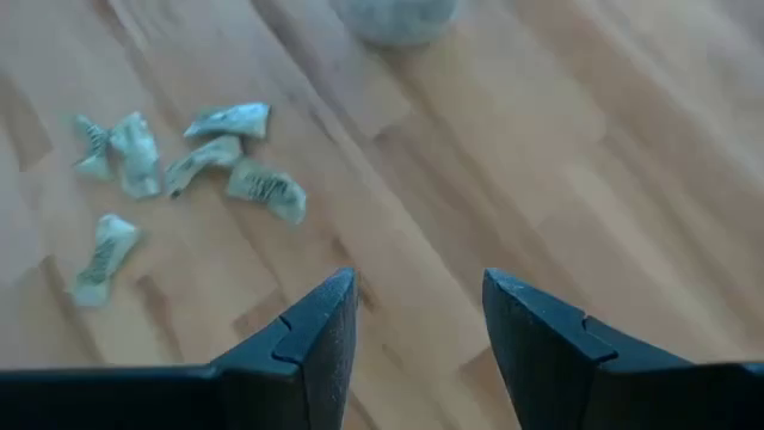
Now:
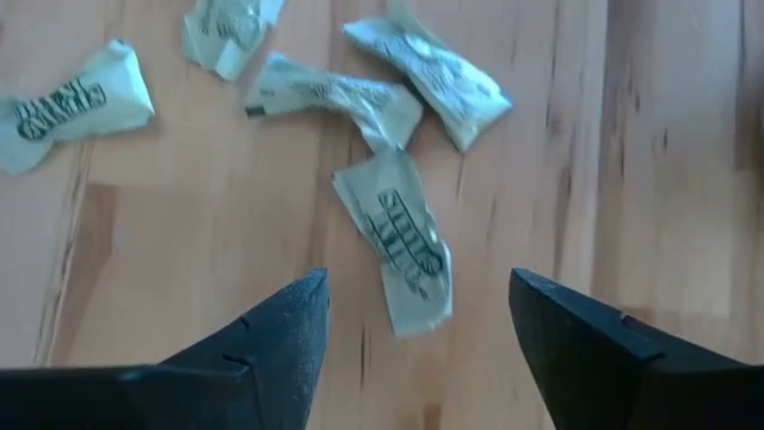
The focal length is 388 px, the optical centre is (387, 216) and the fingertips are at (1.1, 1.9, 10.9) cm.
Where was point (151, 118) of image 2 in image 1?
[138, 233]
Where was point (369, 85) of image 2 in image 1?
[208, 144]
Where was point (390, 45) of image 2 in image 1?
[206, 125]
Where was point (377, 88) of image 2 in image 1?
[213, 143]
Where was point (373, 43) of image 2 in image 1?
[198, 130]
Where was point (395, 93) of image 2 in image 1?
[221, 139]
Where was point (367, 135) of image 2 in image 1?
[222, 162]
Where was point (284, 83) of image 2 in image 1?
[176, 170]
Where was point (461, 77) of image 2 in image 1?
[240, 112]
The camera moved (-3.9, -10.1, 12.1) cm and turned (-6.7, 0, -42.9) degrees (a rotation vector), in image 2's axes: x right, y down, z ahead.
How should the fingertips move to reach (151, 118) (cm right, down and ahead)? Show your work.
In image 1: (138, 233)
Lens distortion: small
Without the rotation = (138, 233) rotated by (6.7, 0, 42.9) degrees = (204, 12)
Disparity in y = 12 - 118 = -106 px
Pixels from centre = 12 - 216 = -204 px
Depth = (focal length * move down - pixels from centre * move ahead) / disparity = (388 * (-10.1) - (-204) * 12.1) / (-106) = (-3918.8 - (-2468.4)) / (-106) = -1450.4 / (-106) = 13.7 cm
Right of the camera ~ -8.5 cm
Down from the camera ~ -3.5 cm
From the fingertips = (right, down, depth) - fingertips = (-8.5, -3.5, 13.7) - (1.1, 1.9, 10.9) = (-9.6, -5.4, 2.8) cm
Would the fingertips close on that exact spot? no
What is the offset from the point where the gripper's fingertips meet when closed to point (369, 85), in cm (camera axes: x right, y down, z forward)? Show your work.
In image 1: (208, 144)
Lens distortion: small
Without the rotation = (208, 144) rotated by (6.7, 0, 42.9) degrees = (318, -9)
Disparity in y = -9 - 85 = -94 px
Pixels from centre = -9 - 216 = -225 px
Depth = (focal length * move down - pixels from centre * move ahead) / disparity = (388 * (-10.1) - (-225) * 12.1) / (-94) = (-3918.8 - (-2722.5)) / (-94) = -1196.3 / (-94) = 12.7 cm
Right of the camera = (x - centre x) * depth / focal length = (369 - 387) * 12.7 / 388 = -0.6 cm
Down from the camera = (y - centre y) * depth / focal length = (85 - 216) * 12.7 / 388 = -4.3 cm
From the fingertips = (right, down, depth) - fingertips = (-0.6, -4.3, 12.7) - (1.1, 1.9, 10.9) = (-1.7, -6.2, 1.8) cm
Would the fingertips close on that exact spot? no
